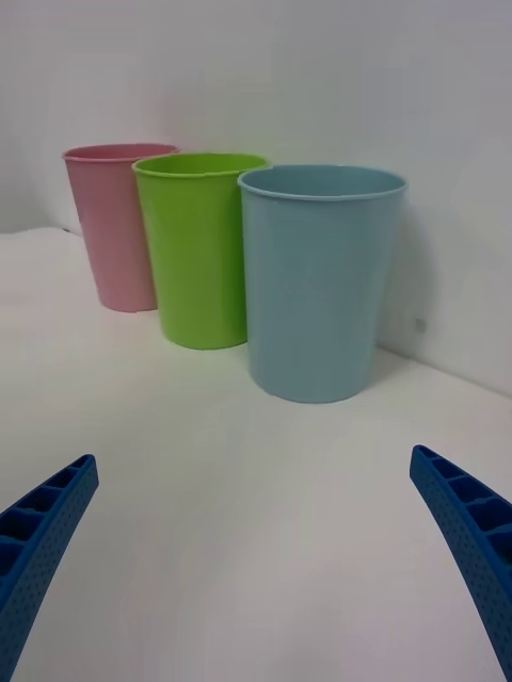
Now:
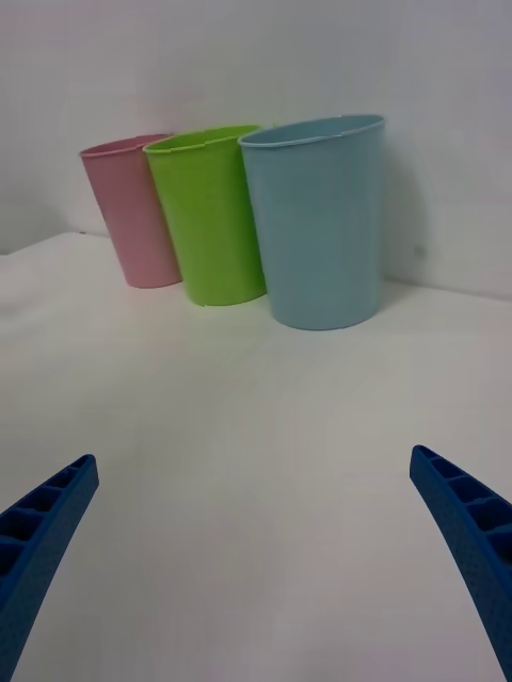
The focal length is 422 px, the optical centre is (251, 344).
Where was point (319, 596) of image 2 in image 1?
out of view
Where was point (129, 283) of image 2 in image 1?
[102, 302]
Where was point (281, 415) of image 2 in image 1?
[242, 510]
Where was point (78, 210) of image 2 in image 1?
[61, 206]
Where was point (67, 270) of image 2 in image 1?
[37, 272]
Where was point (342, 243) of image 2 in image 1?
[341, 313]
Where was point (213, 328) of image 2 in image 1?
[183, 377]
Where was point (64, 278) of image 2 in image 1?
[31, 282]
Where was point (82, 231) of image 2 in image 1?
[63, 228]
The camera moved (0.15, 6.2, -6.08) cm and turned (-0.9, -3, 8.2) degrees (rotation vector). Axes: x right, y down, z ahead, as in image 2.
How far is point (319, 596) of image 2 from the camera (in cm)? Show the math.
In image 1: out of view, so can't triangulate
Depth by eye ≈ 26.2 cm
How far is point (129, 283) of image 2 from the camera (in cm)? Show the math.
In image 1: (102, 302)
Lens distortion: small
With the camera's turn undone = (102, 302) rotated by (0.9, 3, -8.2) degrees = (121, 316)
Parallax in y = 316 - 283 = 33 px
Pixels from centre = 316 - 344 = -28 px
Depth = (focal length × move down - pixels from centre × move ahead) / parallax = (422 × 6.2 - (-28) × (-6.08)) / 33 = (2616.4 - 170.24) / 33 = 2446.16 / 33 = 74.1 cm
